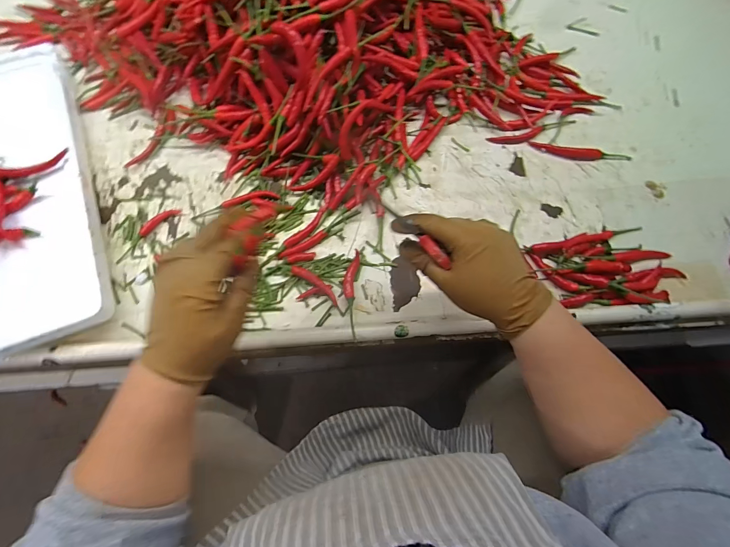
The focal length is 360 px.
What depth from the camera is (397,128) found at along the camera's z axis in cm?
48.7

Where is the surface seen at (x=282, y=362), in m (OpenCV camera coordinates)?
(-0.185, 0.199, 0.797)

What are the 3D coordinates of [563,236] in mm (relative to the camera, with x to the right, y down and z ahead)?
(263, -49, 474)

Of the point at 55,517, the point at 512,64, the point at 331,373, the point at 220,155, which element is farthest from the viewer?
the point at 331,373

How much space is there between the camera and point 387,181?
47.5 centimetres

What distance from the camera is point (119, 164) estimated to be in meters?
0.483

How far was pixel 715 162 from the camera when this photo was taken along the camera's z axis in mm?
534

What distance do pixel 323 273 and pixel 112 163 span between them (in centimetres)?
32.9

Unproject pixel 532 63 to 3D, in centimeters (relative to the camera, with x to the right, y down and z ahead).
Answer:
(26.0, -32.5, 55.2)

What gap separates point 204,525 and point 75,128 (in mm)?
504

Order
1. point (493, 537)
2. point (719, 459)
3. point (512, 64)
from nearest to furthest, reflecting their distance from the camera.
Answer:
1. point (493, 537)
2. point (719, 459)
3. point (512, 64)

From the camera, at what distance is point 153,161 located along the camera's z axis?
1.590 feet

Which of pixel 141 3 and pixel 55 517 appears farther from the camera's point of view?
pixel 141 3

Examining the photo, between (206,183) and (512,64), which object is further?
(512,64)

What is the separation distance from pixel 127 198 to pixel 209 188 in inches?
4.17

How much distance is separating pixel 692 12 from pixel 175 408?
975 millimetres

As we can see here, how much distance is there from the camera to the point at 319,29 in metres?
0.448

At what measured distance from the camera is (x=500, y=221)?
1.549 feet

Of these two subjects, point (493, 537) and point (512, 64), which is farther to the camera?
point (512, 64)

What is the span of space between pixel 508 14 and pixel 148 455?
78.8cm

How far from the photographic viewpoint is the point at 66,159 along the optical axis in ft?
1.440

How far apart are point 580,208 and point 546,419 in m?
0.297

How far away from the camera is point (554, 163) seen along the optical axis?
1.671 ft
